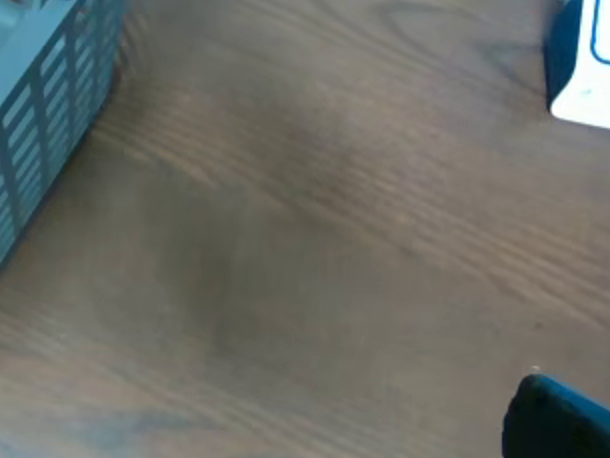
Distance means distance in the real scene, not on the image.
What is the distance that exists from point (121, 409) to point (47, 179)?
177 mm

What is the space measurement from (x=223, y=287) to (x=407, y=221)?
6.85 inches

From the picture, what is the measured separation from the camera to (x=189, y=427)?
0.48 m

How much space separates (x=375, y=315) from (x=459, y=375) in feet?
0.26

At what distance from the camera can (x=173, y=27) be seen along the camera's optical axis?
60.1 cm

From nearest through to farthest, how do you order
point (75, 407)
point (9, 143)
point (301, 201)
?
1. point (9, 143)
2. point (75, 407)
3. point (301, 201)

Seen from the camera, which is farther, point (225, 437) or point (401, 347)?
point (401, 347)

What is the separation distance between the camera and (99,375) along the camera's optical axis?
0.47 metres

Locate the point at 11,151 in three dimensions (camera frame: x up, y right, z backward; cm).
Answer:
(4.1, -15.8, -32.6)

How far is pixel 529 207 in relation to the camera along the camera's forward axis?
625mm

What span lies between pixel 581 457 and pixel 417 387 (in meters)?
0.46

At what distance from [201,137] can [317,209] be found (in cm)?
11.9

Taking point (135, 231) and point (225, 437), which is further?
point (135, 231)

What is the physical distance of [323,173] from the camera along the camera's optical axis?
1.917 ft

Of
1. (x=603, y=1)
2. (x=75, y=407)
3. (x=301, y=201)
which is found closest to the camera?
(x=75, y=407)

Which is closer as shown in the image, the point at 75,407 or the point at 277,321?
the point at 75,407

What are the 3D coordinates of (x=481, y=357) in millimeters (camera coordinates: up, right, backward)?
(-101, 136, -560)

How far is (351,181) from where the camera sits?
23.15 inches

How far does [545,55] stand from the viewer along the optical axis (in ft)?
2.29

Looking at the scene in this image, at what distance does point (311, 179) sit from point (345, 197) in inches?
1.31

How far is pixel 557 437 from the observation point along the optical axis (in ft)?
0.31

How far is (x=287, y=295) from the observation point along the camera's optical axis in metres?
0.54

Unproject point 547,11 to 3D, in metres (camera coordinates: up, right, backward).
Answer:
(0.232, 0.251, -0.723)
